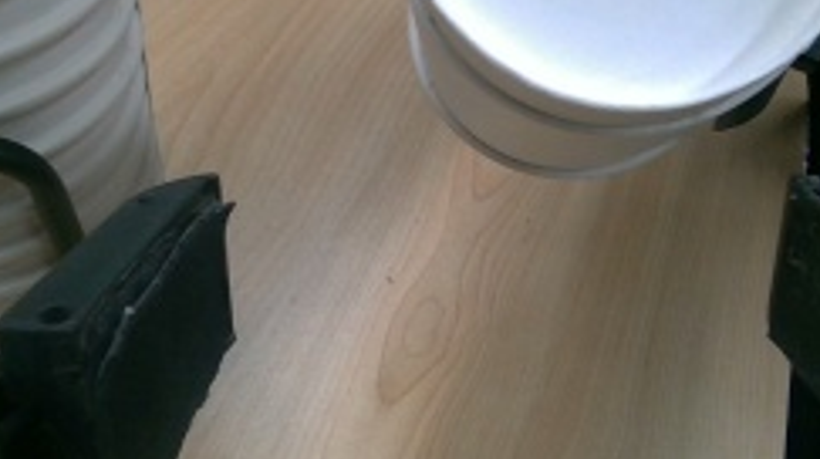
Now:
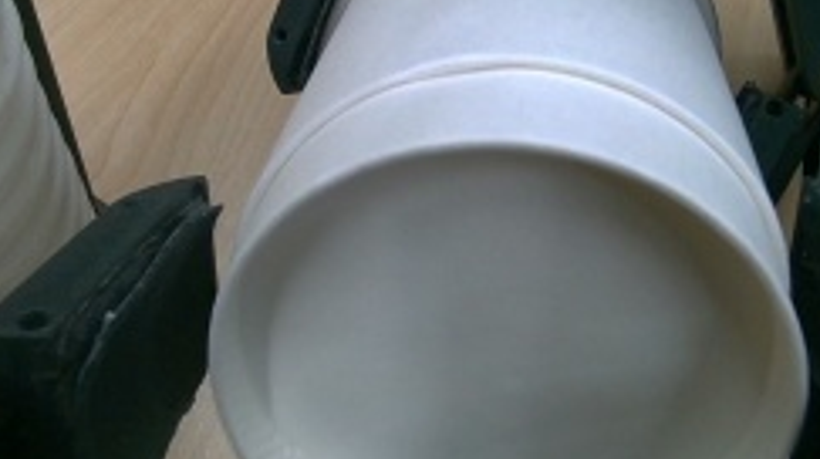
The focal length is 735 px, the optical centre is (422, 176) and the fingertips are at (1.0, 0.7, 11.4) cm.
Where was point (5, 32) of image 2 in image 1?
[131, 32]
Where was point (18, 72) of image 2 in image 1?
[134, 64]
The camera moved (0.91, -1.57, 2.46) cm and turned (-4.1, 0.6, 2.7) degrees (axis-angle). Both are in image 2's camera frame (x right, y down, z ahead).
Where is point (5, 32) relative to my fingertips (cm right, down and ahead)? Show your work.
Same point in image 1: (131, 32)
Lens distortion: small
Corrected for the turn = (131, 32) rotated by (4.1, -0.6, -2.7) degrees = (109, -10)
Disparity in x = 109 - 5 = 104 px
Pixels from centre = 109 - 422 = -313 px
Depth = (focal length * move right - pixels from centre * move ahead) / disparity = (735 * 0.91 - (-313) * 2.46) / 104 = (668.85 - (-769.98)) / 104 = 1438.83 / 104 = 13.8 cm
Right of the camera = (x - centre x) * depth / focal length = (5 - 422) * 13.8 / 735 = -7.8 cm
Down from the camera = (y - centre y) * depth / focal length = (32 - 176) * 13.8 / 735 = -2.7 cm
Offset = (right, down, depth) - fingertips = (-7.8, -2.7, 13.8) - (1.0, 0.7, 11.4) = (-8.8, -3.4, 2.4) cm
Would closing now pinch that exact spot? no
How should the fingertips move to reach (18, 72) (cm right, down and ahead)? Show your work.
Same point in image 1: (134, 64)
Lens distortion: small
Corrected for the turn = (134, 64) rotated by (4.1, -0.6, -2.7) degrees = (115, 23)
Disparity in x = 115 - 18 = 97 px
Pixels from centre = 115 - 422 = -307 px
Depth = (focal length * move right - pixels from centre * move ahead) / disparity = (735 * 0.91 - (-307) * 2.46) / 97 = (668.85 - (-755.22)) / 97 = 1424.07 / 97 = 14.7 cm
Right of the camera = (x - centre x) * depth / focal length = (18 - 422) * 14.7 / 735 = -8.1 cm
Down from the camera = (y - centre y) * depth / focal length = (72 - 176) * 14.7 / 735 = -2.1 cm
Offset = (right, down, depth) - fingertips = (-8.1, -2.1, 14.7) - (1.0, 0.7, 11.4) = (-9.1, -2.8, 3.3) cm
Would closing now pinch that exact spot? no
